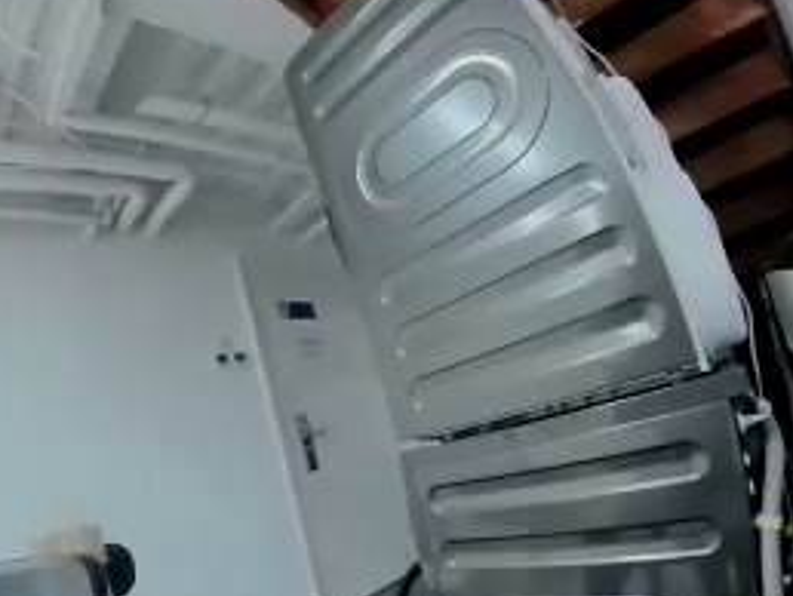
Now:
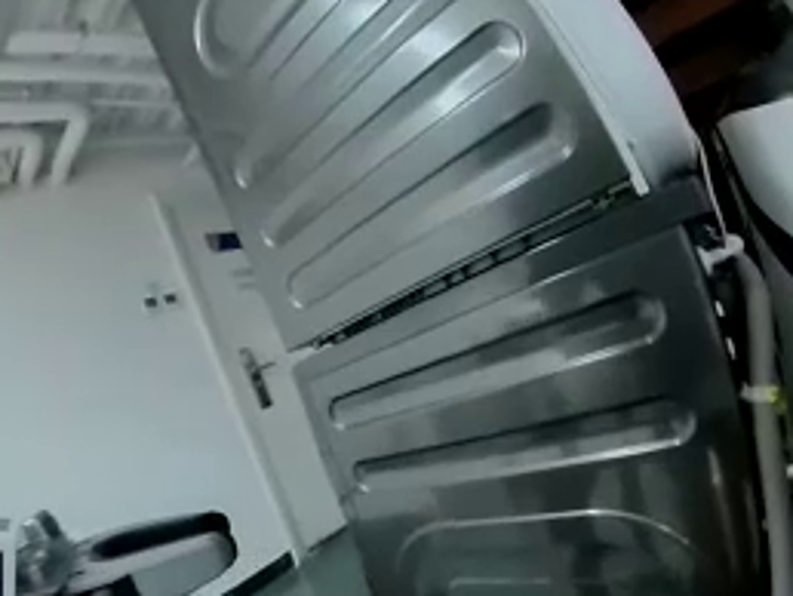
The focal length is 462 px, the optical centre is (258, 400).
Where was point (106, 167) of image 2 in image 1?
[196, 225]
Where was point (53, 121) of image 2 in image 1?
[162, 179]
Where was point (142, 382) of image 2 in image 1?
[204, 432]
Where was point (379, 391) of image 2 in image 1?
[474, 487]
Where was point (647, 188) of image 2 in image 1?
[707, 367]
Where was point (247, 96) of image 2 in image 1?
[399, 229]
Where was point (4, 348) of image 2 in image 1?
[82, 379]
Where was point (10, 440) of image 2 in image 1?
[75, 467]
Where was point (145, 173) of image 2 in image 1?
[231, 235]
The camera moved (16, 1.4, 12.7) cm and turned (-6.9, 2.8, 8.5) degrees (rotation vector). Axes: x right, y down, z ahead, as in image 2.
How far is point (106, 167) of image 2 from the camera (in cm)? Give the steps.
Match in image 1: (196, 225)
Lens distortion: too large to triangulate
Estimated depth ≈ 215.3 cm
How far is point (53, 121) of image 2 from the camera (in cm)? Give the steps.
Match in image 1: (162, 179)
Lens distortion: too large to triangulate
Estimated depth ≈ 168.0 cm
